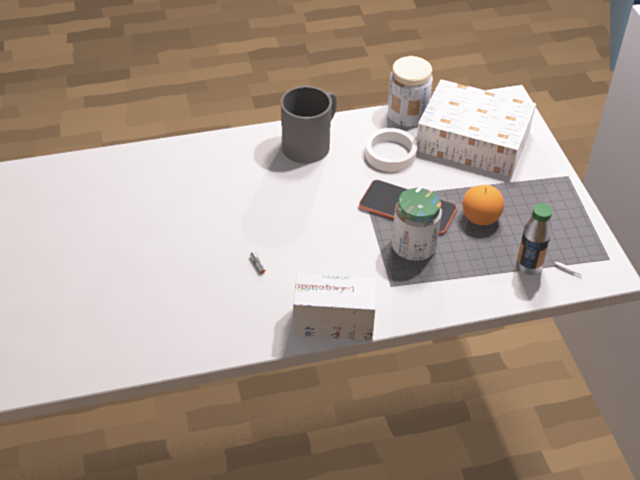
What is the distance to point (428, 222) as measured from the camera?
164.1 cm

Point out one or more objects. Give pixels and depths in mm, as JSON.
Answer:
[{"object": "jar", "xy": [409, 90], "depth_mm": 1871}]

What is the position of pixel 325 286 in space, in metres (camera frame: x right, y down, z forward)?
(0.008, 0.071, 1.564)

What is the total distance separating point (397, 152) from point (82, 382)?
0.72 m

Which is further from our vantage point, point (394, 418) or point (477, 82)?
point (477, 82)

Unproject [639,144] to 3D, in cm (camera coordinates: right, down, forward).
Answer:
(63.4, -19.0, 203.3)

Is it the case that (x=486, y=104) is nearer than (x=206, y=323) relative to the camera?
No

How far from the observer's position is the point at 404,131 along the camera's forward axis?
1.90m

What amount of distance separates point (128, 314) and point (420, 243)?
18.98 inches

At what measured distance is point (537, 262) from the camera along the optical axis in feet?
5.46

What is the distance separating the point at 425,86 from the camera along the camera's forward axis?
187.5 cm

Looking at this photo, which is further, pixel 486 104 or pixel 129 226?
pixel 486 104

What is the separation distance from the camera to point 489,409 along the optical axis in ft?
7.95

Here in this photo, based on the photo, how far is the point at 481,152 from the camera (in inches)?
72.34

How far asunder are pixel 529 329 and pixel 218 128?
113.2cm

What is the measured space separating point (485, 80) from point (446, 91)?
142.6 cm

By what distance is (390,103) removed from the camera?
6.313 feet

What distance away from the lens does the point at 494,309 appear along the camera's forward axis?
163.8 centimetres
